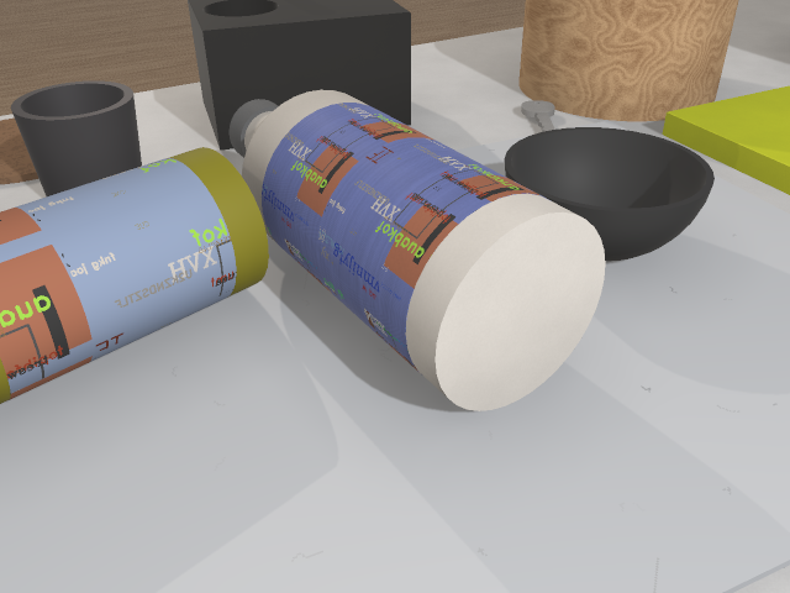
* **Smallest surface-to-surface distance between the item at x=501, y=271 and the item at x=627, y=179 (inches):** 1
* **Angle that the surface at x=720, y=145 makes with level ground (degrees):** 90
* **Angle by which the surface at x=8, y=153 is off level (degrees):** 0
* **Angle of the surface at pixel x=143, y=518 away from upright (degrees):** 90
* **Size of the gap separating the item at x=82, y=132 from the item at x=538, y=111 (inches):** 9
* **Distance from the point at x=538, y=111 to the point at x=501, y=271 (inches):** 11
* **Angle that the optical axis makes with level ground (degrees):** 34
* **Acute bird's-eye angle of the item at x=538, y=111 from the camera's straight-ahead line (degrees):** 1
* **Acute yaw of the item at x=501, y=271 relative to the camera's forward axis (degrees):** 34
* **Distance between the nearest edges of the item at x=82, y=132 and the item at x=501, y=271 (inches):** 2
